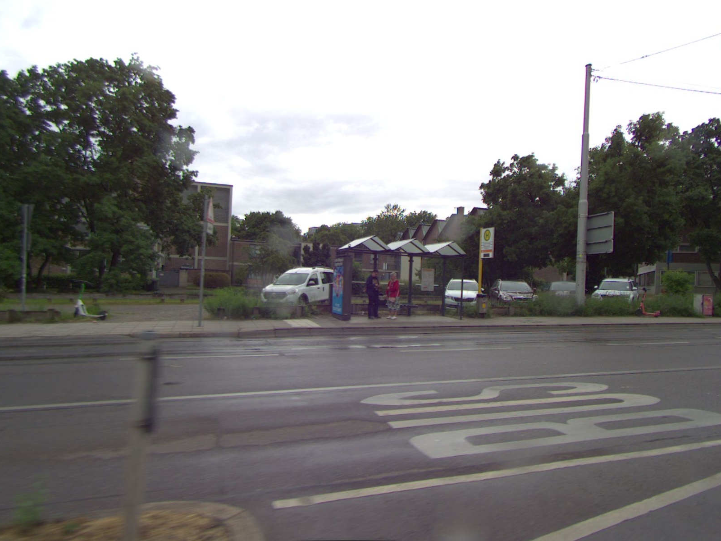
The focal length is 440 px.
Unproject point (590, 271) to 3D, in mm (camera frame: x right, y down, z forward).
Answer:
(19200, 47, 37448)

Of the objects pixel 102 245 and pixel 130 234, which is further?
pixel 130 234

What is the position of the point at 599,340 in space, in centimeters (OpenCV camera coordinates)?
(640, 181, 1203)

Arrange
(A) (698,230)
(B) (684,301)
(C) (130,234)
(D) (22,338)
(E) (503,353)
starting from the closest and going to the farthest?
1. (E) (503,353)
2. (D) (22,338)
3. (B) (684,301)
4. (C) (130,234)
5. (A) (698,230)

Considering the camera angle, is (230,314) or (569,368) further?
(230,314)

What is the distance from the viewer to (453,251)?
17.0m

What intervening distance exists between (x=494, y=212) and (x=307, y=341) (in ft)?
90.4

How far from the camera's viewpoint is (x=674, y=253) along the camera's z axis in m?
51.3

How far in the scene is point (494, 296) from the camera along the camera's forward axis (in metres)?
18.7

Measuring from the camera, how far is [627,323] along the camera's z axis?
1672cm

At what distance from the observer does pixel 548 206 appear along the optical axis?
38.5 meters

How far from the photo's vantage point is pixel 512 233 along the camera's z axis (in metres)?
36.0

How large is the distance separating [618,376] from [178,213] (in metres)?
35.3

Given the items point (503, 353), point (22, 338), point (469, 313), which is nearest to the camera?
point (503, 353)

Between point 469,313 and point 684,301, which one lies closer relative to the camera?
point 469,313

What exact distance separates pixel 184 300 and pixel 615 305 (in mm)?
20635

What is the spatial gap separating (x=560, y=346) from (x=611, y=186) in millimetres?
23227

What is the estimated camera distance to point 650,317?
17.9 m

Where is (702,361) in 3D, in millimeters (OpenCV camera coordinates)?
(6692, 1715, 8808)

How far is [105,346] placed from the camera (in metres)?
9.55

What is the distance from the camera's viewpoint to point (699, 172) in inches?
1597

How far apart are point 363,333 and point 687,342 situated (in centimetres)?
871

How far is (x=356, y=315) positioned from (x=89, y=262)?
69.8 ft
